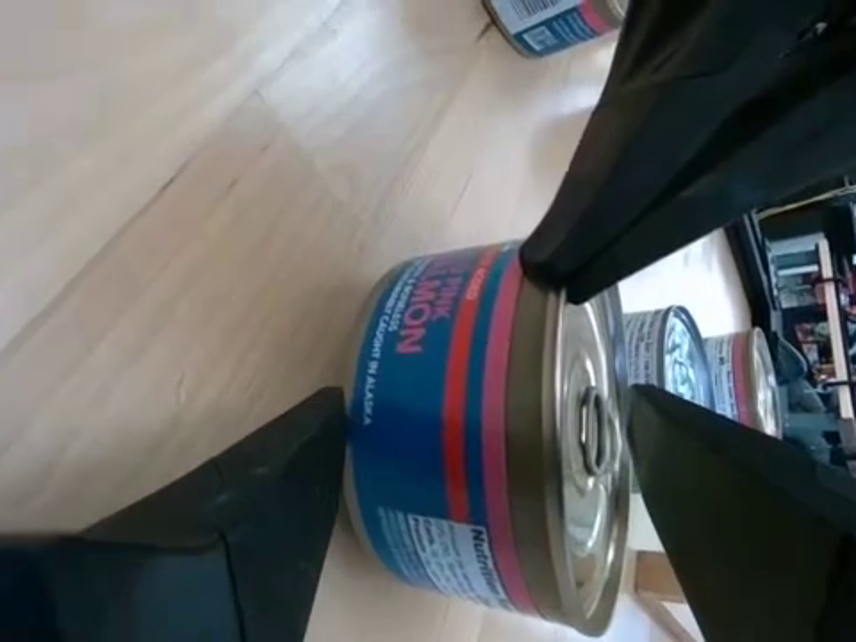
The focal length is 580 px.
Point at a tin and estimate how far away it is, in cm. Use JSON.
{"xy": [744, 386], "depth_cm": 34.9}
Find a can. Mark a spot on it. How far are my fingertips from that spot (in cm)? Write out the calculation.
Where the fingertips would meet: pixel (477, 419), depth ~ 10.9 cm
Can: pixel (487, 473), depth ~ 10.5 cm
Ahead = object depth - fingertip depth = 10.5 - 10.9 = -0.4 cm
Right of the fingertips ~ 0.2 cm
Down from the fingertips ~ 0.9 cm
Distance = sqrt(ahead**2 + right**2 + down**2) = sqrt((-0.4)**2 + 0.2**2 + 0.9**2) = 1.0 cm
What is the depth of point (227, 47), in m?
0.125
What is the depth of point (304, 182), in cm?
13.8
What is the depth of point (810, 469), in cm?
6.9
